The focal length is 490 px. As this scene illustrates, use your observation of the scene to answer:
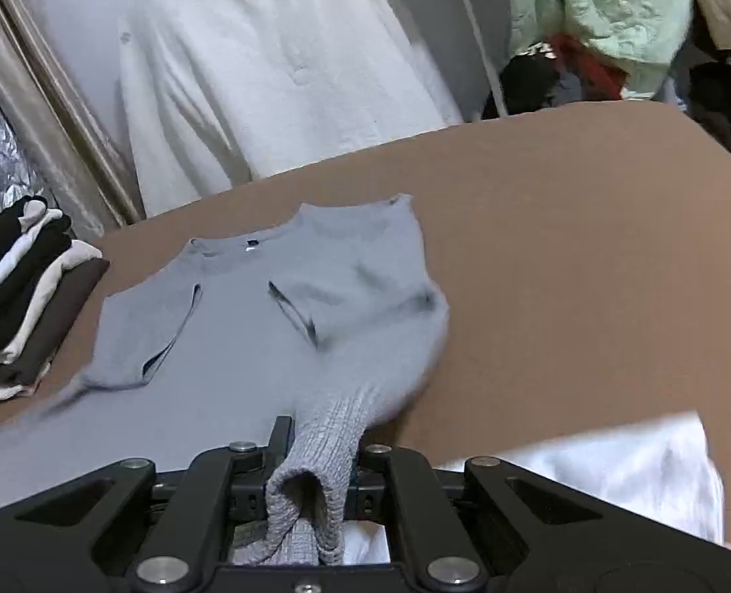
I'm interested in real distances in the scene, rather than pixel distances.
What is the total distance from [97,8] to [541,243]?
1.56 meters

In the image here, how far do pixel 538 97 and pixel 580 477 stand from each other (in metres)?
1.08

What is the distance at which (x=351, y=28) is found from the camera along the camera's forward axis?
973mm

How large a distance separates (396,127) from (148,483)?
1063mm

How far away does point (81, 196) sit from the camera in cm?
136.7

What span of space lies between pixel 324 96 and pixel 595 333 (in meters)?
0.86

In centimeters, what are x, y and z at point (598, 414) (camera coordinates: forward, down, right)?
(32.1, 8.3, 17.1)

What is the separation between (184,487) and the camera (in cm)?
7.8

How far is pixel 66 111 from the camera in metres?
1.32

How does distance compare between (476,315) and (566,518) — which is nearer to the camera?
(566,518)

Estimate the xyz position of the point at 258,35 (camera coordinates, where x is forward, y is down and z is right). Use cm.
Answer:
(98.8, -59.8, -22.7)

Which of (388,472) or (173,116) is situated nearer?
(388,472)

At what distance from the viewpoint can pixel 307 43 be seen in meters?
0.99

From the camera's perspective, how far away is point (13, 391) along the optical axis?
1.925ft

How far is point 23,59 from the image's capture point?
1.17 meters

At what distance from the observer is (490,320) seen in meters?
0.44

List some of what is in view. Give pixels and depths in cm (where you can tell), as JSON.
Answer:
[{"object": "grey T-shirt", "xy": [246, 335]}, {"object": "white-draped chair", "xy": [273, 56], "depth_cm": 100.9}, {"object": "white garment", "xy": [630, 473], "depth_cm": 21.6}]
